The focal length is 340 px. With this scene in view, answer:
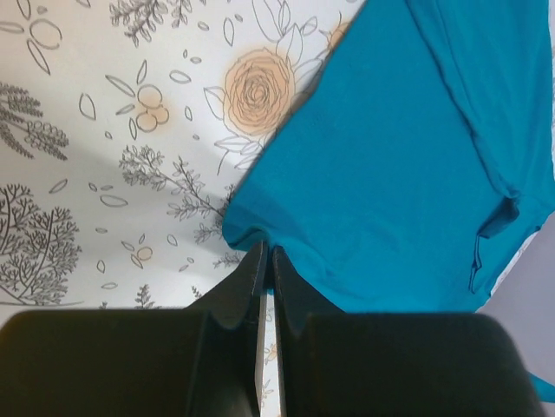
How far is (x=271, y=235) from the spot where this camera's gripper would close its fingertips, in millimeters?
51

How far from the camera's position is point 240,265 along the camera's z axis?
11.5 centimetres

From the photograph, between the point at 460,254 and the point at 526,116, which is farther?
the point at 460,254

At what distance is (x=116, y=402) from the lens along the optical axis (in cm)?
2.8

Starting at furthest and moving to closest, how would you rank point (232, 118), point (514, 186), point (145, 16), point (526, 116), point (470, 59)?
1. point (514, 186)
2. point (526, 116)
3. point (470, 59)
4. point (232, 118)
5. point (145, 16)

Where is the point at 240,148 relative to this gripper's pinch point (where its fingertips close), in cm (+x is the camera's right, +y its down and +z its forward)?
(-1.3, -4.9, 1.7)

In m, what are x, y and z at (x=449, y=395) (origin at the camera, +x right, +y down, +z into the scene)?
(0.015, 0.015, 0.028)

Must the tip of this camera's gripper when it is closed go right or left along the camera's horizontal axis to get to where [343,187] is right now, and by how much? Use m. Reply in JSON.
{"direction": "right", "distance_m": 0.050}

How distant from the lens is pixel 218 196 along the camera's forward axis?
0.17m

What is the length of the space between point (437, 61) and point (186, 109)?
0.17m

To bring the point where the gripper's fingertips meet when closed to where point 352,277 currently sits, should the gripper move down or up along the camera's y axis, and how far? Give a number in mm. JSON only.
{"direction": "down", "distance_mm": 37}

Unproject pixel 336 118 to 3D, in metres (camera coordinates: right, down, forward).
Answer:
(0.037, -0.053, 0.193)

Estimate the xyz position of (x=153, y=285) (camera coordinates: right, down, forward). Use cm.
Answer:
(-5.9, 3.7, 17.2)

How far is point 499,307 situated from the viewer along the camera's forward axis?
69.2cm

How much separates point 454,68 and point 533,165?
0.28m

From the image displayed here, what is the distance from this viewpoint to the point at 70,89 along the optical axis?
115 mm

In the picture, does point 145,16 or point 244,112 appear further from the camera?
point 244,112

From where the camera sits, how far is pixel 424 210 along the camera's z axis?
12.28 inches

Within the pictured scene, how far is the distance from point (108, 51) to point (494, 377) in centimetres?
13.5

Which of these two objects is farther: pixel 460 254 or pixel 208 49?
pixel 460 254

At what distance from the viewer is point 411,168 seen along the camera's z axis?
266mm

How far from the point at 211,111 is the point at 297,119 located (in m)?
0.05

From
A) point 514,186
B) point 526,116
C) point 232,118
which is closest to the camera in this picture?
point 232,118

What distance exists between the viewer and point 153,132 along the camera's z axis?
138 millimetres

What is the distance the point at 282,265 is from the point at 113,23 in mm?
99

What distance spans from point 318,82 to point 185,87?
0.240ft

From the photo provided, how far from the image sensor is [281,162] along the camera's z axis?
18.4cm
